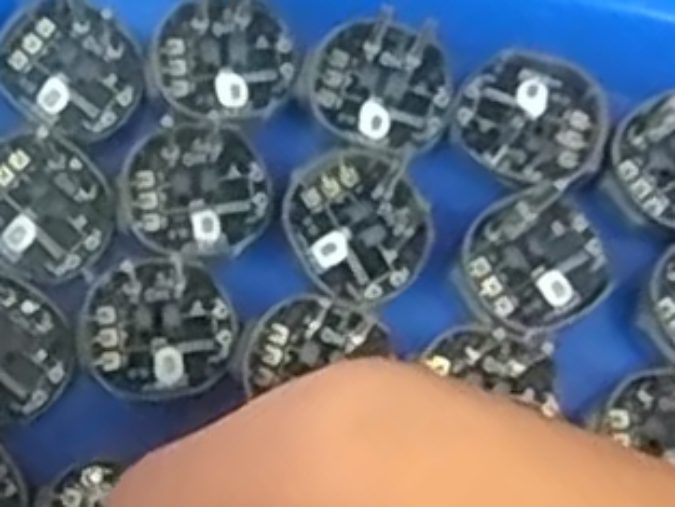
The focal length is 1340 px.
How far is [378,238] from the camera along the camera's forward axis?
24.5cm

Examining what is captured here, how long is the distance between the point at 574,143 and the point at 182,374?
3.32 inches

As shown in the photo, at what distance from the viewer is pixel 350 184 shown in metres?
0.25

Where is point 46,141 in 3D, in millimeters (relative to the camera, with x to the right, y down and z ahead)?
(-54, -21, 243)

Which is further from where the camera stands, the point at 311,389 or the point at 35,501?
the point at 35,501

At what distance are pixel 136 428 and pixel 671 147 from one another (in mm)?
112

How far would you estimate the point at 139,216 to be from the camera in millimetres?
242

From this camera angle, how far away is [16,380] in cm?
23.4

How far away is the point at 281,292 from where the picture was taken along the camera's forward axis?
0.24 meters

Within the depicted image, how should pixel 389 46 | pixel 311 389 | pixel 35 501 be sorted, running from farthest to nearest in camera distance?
pixel 389 46 → pixel 35 501 → pixel 311 389

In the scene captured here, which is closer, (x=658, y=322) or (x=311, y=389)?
(x=311, y=389)

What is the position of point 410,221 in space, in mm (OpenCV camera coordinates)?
(13, -6, 245)

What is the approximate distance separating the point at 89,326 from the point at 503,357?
74mm

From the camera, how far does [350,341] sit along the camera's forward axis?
24.1 cm

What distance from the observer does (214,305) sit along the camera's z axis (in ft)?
0.79

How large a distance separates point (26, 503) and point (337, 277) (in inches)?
2.64

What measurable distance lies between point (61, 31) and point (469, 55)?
0.252 feet

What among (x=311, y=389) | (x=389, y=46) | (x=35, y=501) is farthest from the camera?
(x=389, y=46)

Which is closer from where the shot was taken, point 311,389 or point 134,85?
point 311,389

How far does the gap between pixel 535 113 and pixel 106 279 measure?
8.5 centimetres

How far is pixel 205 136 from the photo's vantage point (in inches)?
9.68

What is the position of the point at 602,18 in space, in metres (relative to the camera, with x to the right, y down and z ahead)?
(0.050, -0.044, 0.256)

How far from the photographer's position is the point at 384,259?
0.24m
